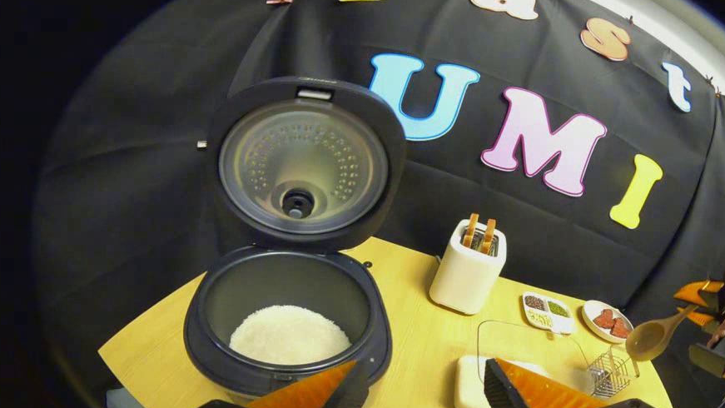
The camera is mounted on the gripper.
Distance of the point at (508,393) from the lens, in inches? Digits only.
2.9
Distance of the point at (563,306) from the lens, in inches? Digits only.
19.9
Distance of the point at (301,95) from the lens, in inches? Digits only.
9.2
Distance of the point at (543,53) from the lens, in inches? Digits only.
23.2
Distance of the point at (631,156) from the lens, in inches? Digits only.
21.2
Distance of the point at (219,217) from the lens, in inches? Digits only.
35.3
